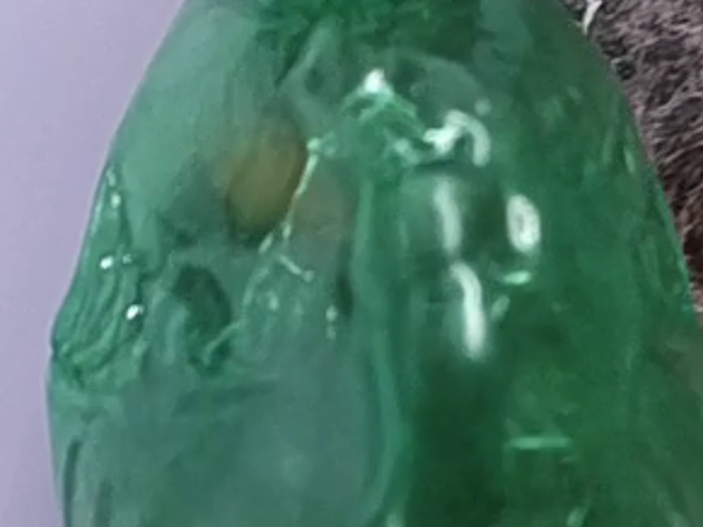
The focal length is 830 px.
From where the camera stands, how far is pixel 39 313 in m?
0.619

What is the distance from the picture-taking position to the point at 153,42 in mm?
714

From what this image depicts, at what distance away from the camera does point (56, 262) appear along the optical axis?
63.4 cm

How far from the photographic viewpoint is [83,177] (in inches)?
25.83

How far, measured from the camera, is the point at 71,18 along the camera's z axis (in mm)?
659

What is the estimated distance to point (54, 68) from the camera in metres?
0.646

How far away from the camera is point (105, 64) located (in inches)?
26.72

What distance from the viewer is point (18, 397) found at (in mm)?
598

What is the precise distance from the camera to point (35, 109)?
24.83 inches

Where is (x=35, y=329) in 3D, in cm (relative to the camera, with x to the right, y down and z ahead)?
(-24.6, 4.5, 61.4)
